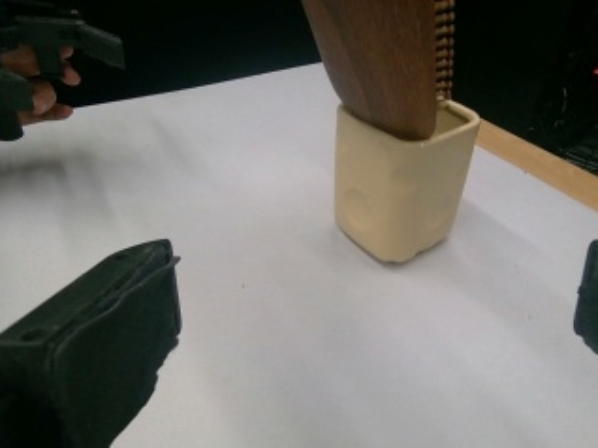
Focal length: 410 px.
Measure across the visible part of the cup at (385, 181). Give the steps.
Physical size ≈ 9.6 cm
Edge pixels: (335, 181), (465, 181)
Apparent size = 465 − 335 = 130 px
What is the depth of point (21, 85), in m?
0.267
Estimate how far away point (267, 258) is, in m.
0.325
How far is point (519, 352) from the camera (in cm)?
26.4
